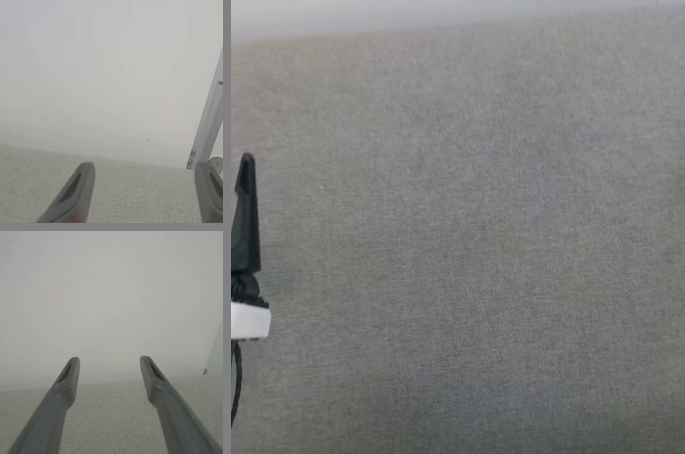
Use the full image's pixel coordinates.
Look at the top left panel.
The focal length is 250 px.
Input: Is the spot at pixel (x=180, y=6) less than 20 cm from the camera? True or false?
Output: False
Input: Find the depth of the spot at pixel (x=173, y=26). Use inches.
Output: I'd say 17.2 in.
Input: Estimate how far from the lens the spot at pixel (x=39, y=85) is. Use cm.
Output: It's roughly 51.1 cm from the lens.
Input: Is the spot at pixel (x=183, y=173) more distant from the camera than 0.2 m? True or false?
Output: True
